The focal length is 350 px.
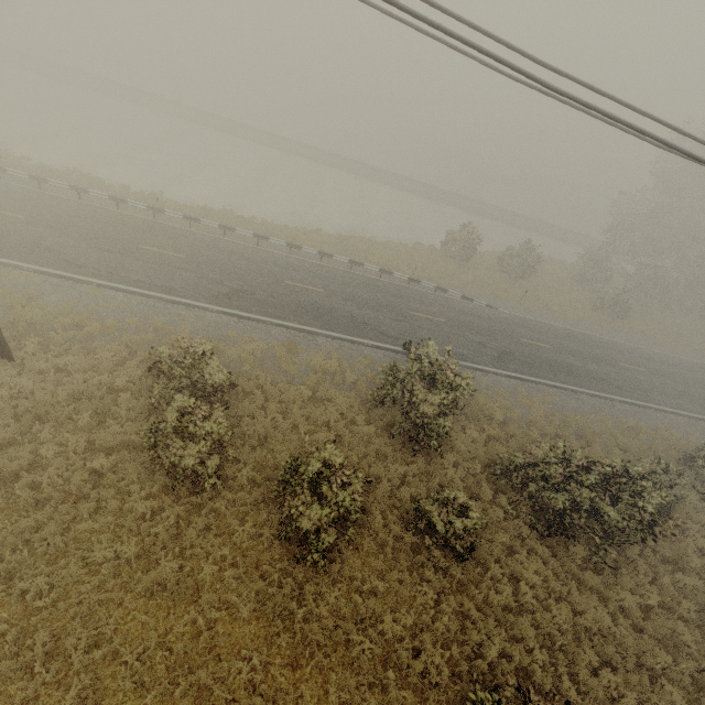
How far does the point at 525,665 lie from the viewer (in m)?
8.82

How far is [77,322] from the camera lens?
1333 centimetres

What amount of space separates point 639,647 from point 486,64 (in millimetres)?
15235

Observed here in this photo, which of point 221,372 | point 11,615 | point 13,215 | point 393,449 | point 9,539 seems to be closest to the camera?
point 11,615

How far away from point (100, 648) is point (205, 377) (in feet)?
20.9

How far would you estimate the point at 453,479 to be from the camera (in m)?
12.6

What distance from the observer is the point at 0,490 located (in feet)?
28.7

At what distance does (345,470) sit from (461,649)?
536cm

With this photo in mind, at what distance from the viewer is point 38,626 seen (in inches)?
278

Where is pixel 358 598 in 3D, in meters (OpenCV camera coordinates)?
(0.15, 6.22, 8.90)

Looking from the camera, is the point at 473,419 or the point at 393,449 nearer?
the point at 393,449

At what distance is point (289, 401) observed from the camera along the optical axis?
13320mm

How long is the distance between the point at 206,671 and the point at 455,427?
10977 mm

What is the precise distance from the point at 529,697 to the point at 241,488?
798 cm

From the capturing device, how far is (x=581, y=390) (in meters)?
19.6

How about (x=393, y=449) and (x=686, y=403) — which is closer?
(x=393, y=449)

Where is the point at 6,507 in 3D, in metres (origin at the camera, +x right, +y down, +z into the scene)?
(-8.39, 3.75, 8.54)

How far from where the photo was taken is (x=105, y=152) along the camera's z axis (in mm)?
28578

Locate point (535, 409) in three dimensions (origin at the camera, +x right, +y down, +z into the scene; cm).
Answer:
(887, 274, 1705)

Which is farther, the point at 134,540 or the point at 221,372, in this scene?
the point at 221,372

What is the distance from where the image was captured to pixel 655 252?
31.6 metres

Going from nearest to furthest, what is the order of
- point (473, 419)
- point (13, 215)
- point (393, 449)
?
point (393, 449)
point (473, 419)
point (13, 215)
